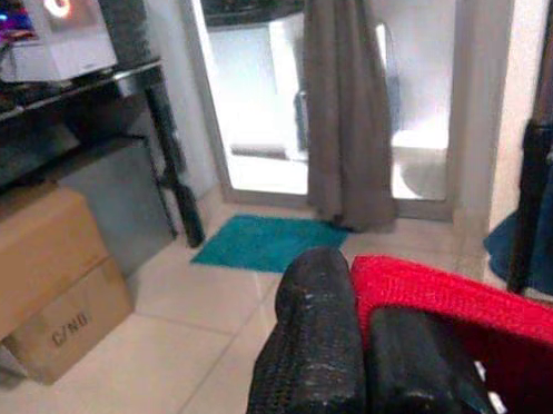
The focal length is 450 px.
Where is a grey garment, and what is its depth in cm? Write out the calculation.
Location: (348, 106)
Edges: (307, 101), (387, 97)
Apparent span = √((387 − 307)² + (101 − 97)²) = 80 px
Physical span ≈ 24.3 cm
Distance from the camera = focal length × physical span ÷ apparent span = 450 × 24.3 ÷ 80 = 136.7 cm
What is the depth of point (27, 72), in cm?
113.2
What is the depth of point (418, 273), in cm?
7.8
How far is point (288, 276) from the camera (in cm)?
7.8
